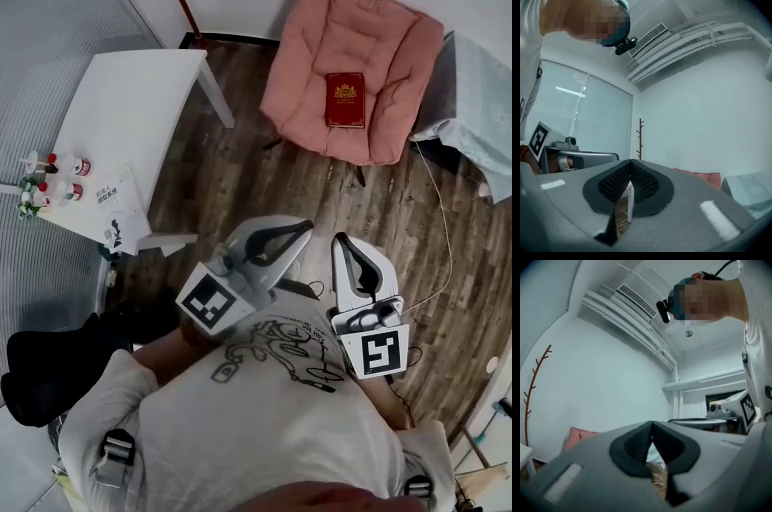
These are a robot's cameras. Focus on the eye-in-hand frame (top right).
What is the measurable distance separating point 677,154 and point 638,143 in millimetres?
864

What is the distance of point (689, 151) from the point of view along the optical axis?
109.1 centimetres

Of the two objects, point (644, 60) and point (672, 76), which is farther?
point (672, 76)

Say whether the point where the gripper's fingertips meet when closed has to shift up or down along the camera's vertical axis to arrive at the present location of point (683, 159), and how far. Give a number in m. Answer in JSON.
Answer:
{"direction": "down", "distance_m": 0.482}

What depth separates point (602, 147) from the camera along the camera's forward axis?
1066mm

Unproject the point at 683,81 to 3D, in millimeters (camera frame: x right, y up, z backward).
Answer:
(757, 846, -1286)

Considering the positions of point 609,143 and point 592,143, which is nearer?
point 592,143

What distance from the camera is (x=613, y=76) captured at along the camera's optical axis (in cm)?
137.0

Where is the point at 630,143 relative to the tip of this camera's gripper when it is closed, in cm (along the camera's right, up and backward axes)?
(-28.6, -32.4, -143.6)

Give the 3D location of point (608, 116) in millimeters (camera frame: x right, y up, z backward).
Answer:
(-661, 174, -1219)

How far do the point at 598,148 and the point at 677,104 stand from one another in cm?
156.2

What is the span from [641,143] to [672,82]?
1.418m

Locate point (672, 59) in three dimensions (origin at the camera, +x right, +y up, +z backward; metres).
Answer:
(0.558, 1.247, -1.142)

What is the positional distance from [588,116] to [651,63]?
161.1 cm

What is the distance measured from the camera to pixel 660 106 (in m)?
1.556

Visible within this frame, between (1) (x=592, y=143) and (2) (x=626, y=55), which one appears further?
(2) (x=626, y=55)

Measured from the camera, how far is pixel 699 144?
1.018 meters

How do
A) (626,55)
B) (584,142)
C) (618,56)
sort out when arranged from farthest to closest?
1. (626,55)
2. (618,56)
3. (584,142)

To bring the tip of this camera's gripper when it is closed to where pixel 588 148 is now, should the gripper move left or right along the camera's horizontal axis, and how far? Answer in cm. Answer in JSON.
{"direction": "left", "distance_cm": 82.2}

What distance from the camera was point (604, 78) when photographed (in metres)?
1.190

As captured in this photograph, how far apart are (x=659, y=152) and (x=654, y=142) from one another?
0.782 ft

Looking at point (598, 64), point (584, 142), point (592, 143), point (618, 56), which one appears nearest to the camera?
point (584, 142)

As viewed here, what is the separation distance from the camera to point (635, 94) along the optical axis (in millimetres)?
1820

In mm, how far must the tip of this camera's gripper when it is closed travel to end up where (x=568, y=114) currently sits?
1228

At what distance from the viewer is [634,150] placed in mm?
1581

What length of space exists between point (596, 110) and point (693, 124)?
1575 millimetres

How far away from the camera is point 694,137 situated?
42.44 inches
